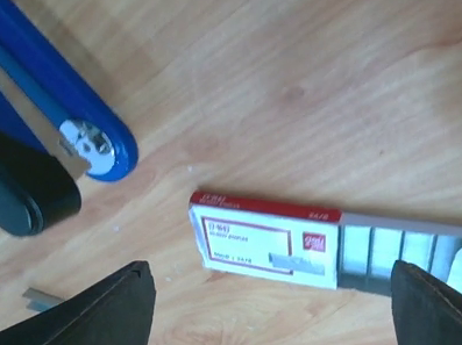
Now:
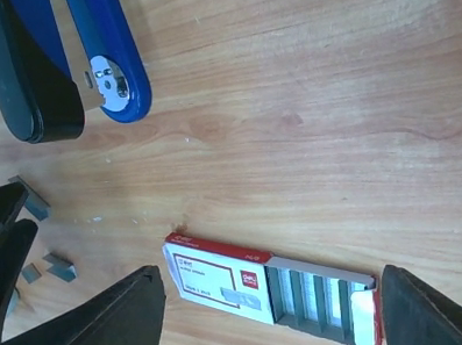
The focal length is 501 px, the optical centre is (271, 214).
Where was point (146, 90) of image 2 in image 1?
[127, 136]
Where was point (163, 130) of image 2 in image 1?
[161, 170]
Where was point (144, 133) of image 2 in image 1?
[143, 182]
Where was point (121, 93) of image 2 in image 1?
[103, 150]
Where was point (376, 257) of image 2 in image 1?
[438, 199]
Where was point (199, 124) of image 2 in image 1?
[197, 146]
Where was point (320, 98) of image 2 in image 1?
[315, 56]
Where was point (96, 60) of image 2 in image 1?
[65, 127]
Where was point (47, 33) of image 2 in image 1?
[4, 114]
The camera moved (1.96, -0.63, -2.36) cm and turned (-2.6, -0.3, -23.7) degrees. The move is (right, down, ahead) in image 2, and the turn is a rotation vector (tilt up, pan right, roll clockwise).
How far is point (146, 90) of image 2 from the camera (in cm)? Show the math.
Match in image 1: (127, 136)
Lens distortion: small
Corrected for the turn = (127, 136) rotated by (2.6, 0.3, 23.7) degrees = (177, 62)
Disparity in x = 177 - 146 = 31 px
Pixels from centre = 177 - 271 = -94 px
Depth = (focal length · move right - pixels from centre · move ahead) / disparity = (501 · 1.96 - (-94) · (-2.36)) / 31 = (981.96 - 221.84) / 31 = 760.12 / 31 = 24.5 cm
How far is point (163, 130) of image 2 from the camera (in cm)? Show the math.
Match in image 1: (161, 170)
Lens distortion: small
Corrected for the turn = (161, 170) rotated by (2.6, 0.3, 23.7) degrees = (195, 107)
Disparity in x = 195 - 163 = 32 px
Pixels from centre = 195 - 271 = -76 px
Depth = (focal length · move right - pixels from centre · move ahead) / disparity = (501 · 1.96 - (-76) · (-2.36)) / 32 = (981.96 - 179.36) / 32 = 802.6 / 32 = 25.1 cm
